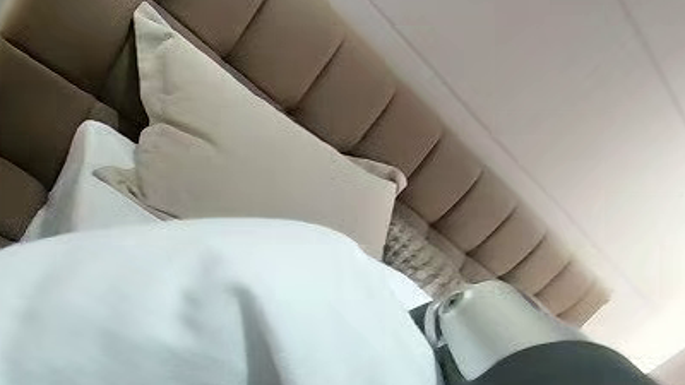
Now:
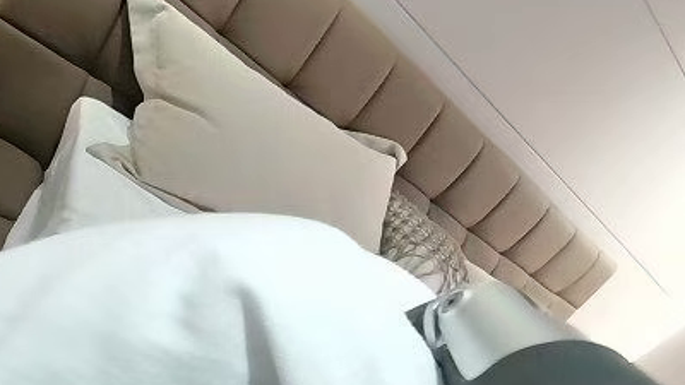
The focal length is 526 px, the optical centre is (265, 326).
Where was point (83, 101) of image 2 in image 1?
[88, 125]
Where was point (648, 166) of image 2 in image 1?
[643, 194]
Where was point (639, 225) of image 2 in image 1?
[635, 251]
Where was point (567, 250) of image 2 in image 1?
[564, 274]
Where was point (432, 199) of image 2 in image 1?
[431, 224]
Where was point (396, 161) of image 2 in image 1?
[396, 186]
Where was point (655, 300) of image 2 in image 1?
[650, 325]
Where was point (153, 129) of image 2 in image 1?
[158, 153]
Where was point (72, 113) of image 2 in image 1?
[78, 136]
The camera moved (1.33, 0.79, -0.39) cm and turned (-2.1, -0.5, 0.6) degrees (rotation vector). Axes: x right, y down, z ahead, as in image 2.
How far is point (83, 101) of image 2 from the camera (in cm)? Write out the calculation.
In image 1: (88, 125)
Lens distortion: small
Without the rotation = (88, 125) rotated by (2.1, 0.5, -0.6) degrees = (88, 105)
Disparity in x = 88 - 83 = 5 px, too small to triangulate
Depth by eye ≈ 97.7 cm
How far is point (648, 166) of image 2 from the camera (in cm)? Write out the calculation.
In image 1: (643, 194)
Lens distortion: too large to triangulate
Depth by eye ≈ 169.1 cm
